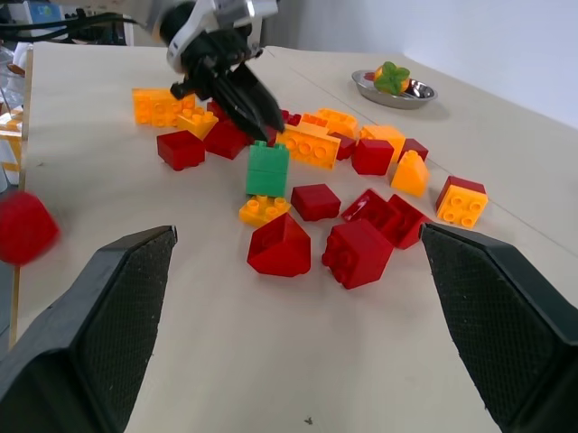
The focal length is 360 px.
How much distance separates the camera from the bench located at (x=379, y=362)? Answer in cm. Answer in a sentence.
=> Looking through the camera, the bench located at (x=379, y=362) is about 19.3 cm away.
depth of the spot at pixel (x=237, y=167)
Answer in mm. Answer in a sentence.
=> The distance from the camera to the spot at pixel (x=237, y=167) is 333 mm.
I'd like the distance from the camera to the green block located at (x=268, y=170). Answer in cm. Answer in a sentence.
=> In this image, the depth of the green block located at (x=268, y=170) is roughly 27.8 cm.
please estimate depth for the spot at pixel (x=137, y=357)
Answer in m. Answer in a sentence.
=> The spot at pixel (x=137, y=357) appears at a camera distance of 0.075 m.
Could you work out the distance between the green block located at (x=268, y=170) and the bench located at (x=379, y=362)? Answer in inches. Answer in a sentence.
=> The 3D distance between the green block located at (x=268, y=170) and the bench located at (x=379, y=362) comes to 6.2 in.
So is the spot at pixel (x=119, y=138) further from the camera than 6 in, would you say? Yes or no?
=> yes
